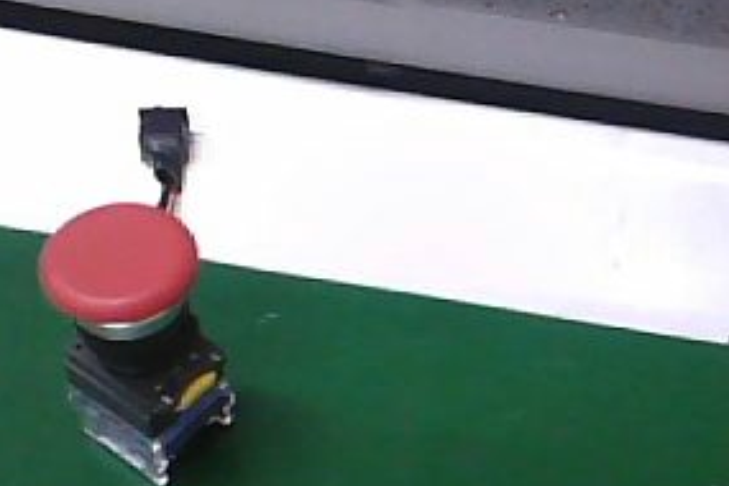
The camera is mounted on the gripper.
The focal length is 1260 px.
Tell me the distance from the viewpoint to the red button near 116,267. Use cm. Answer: 29.7 cm.
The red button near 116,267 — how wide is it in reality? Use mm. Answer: 36 mm.
